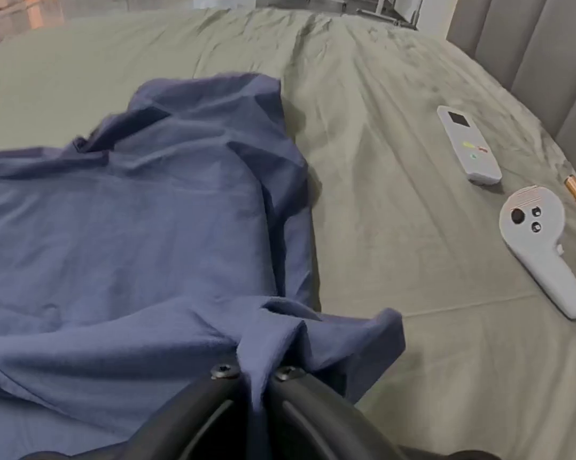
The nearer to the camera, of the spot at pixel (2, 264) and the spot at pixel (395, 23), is the spot at pixel (2, 264).
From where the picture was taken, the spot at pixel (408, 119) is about 13.4 inches away.
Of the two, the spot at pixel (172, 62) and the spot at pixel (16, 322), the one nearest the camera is the spot at pixel (16, 322).
